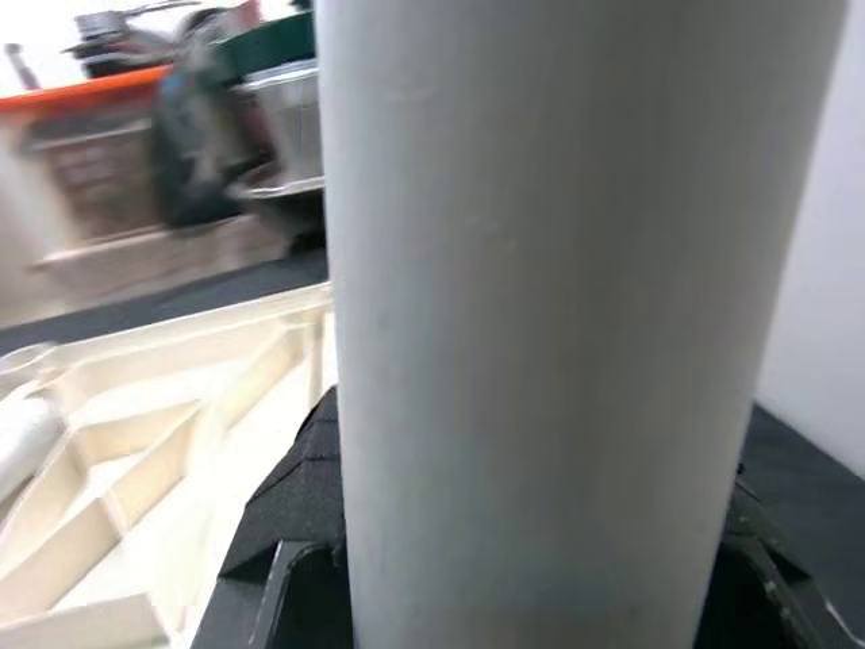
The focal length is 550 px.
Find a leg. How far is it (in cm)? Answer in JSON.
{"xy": [568, 310], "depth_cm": 4.4}
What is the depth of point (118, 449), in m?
0.368
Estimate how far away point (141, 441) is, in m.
0.371
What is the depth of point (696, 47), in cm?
3.8
